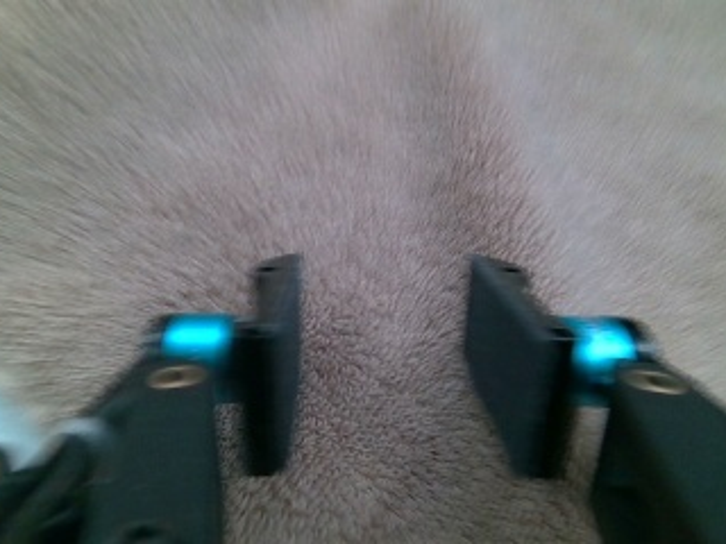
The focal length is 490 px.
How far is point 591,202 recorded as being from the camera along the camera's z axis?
16.0cm

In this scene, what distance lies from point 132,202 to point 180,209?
1.3 cm

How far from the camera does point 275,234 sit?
127mm

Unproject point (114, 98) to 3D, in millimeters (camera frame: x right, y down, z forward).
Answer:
(-82, -57, 156)

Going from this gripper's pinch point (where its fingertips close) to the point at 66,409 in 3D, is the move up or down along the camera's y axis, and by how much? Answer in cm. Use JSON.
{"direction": "down", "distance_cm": 1.9}

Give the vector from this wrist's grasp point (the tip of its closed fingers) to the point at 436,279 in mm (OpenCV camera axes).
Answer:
(14, -4, 11)

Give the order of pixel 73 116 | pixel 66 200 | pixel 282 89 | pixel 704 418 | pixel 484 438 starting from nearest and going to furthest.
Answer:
pixel 704 418 → pixel 484 438 → pixel 66 200 → pixel 73 116 → pixel 282 89

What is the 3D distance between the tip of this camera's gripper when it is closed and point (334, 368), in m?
0.020

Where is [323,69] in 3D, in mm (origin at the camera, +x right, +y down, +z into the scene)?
(-14, -73, 176)

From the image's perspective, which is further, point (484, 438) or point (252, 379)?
point (484, 438)

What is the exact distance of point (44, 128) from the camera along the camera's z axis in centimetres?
14.2

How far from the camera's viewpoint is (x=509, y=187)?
0.499ft

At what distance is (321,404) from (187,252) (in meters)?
0.051

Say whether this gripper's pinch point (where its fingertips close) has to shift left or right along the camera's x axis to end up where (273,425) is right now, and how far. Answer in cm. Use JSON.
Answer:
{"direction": "left", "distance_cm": 1.9}

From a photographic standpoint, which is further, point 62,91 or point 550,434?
point 62,91

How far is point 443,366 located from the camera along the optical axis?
0.353 ft

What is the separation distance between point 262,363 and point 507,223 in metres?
0.091

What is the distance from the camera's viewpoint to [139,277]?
0.360 ft

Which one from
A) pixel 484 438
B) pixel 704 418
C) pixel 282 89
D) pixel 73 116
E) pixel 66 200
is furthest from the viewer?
pixel 282 89

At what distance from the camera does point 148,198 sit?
0.424 feet

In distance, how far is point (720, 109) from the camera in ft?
0.621

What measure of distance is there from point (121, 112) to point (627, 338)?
0.153m

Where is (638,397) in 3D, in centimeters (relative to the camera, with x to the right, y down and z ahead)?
(3.6, 1.7, 6.6)

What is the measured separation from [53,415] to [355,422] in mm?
56

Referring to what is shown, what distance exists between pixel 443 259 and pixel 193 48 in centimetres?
11.9

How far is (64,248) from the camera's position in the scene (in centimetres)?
11.4

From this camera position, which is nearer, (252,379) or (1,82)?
(252,379)
